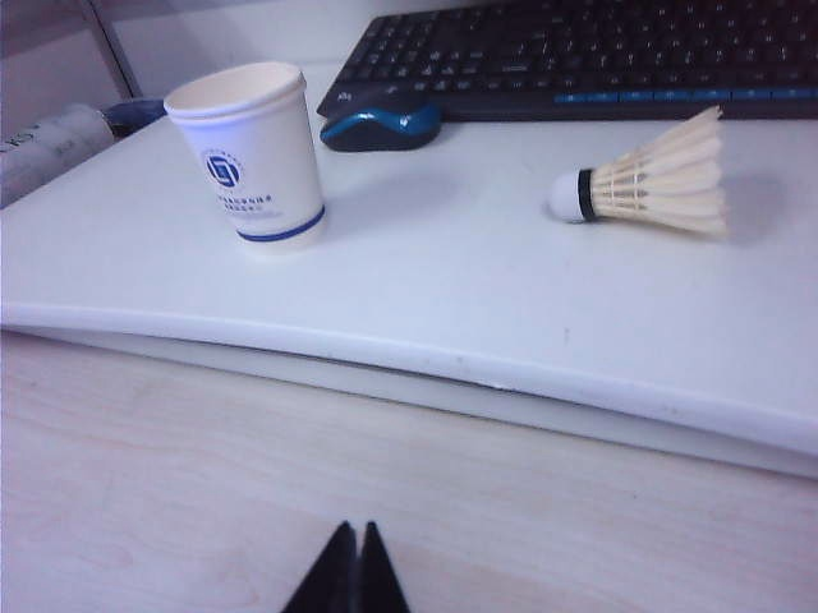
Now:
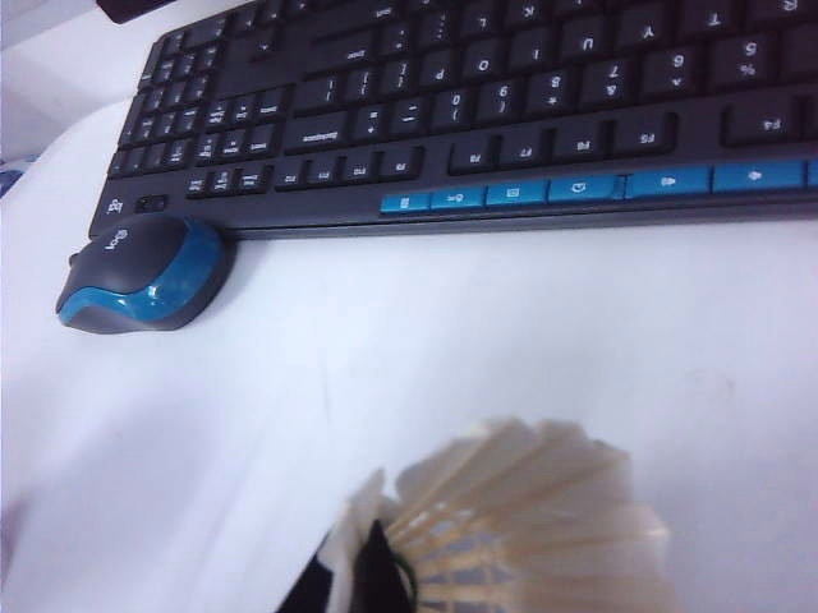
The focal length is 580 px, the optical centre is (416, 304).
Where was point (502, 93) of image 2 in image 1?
[630, 57]
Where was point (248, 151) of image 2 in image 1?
[461, 72]
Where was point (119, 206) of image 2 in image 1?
[348, 96]
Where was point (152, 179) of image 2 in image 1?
[381, 83]
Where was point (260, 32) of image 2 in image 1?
[465, 20]
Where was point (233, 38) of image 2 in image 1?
[443, 21]
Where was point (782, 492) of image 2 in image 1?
[761, 183]
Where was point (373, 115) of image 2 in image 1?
[551, 61]
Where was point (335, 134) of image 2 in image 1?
[525, 67]
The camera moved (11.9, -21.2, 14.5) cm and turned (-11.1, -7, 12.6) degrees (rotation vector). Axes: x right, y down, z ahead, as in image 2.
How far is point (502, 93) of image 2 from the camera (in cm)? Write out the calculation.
Match in image 1: (630, 57)
Lens distortion: small
Without the rotation = (630, 57) rotated by (11.1, 7, -12.6) degrees = (662, -167)
Shift in y = -167 - 93 = -260 px
Pixels from centre = -167 - 304 = -471 px
Depth = (focal length * move down - pixels from centre * move ahead) / shift = (580 * (-21.2) - (-471) * 14.5) / (-260) = (-12296 - (-6829.5)) / (-260) = -5466.5 / (-260) = 21.0 cm
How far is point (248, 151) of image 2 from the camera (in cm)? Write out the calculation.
Match in image 1: (461, 72)
Lens distortion: small
Without the rotation = (461, 72) rotated by (11.1, 7, -12.6) degrees = (470, -88)
Shift in y = -88 - 151 = -239 px
Pixels from centre = -88 - 304 = -392 px
Depth = (focal length * move down - pixels from centre * move ahead) / shift = (580 * (-21.2) - (-392) * 14.5) / (-239) = (-12296 - (-5684)) / (-239) = -6612 / (-239) = 27.7 cm
